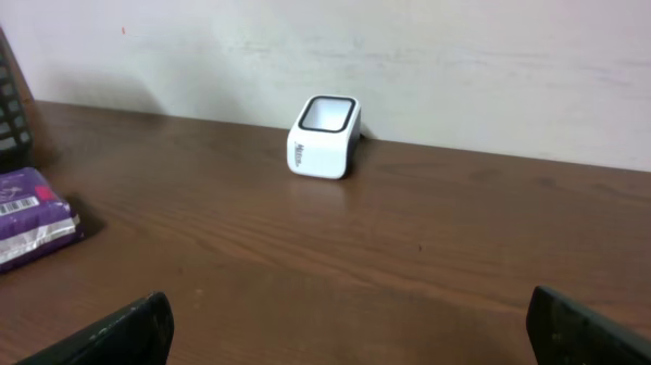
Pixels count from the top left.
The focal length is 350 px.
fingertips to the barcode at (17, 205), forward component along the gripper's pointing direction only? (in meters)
0.247 meters
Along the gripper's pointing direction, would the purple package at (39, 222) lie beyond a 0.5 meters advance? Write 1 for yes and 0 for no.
0
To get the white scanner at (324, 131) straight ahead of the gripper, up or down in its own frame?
down
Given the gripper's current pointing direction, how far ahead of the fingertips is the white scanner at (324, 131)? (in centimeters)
40.4 centimeters
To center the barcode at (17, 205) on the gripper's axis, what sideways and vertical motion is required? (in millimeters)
left 338 millimeters, then down 89 millimeters
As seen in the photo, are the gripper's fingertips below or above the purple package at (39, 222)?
below
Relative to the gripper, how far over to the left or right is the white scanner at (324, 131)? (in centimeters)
left 3.1 centimeters
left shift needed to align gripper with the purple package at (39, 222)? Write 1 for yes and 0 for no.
1
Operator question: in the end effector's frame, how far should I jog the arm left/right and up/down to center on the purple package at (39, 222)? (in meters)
left 0.312 meters, then down 0.102 meters
